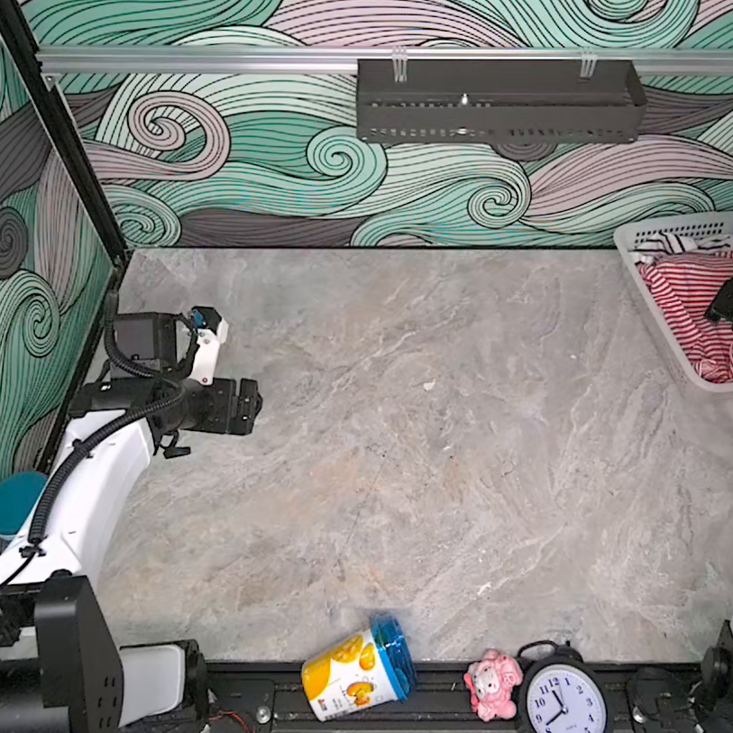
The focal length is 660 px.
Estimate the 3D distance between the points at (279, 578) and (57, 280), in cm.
60.7
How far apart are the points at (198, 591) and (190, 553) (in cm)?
5.4
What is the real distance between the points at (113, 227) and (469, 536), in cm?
84.3
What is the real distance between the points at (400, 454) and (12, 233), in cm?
65.2
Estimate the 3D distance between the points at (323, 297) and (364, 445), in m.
0.30
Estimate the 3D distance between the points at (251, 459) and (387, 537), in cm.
23.1
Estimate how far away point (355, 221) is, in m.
1.22
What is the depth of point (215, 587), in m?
0.85
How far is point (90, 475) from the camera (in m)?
0.51
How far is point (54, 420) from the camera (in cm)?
105.7
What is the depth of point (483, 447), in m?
0.97
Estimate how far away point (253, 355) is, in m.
1.08
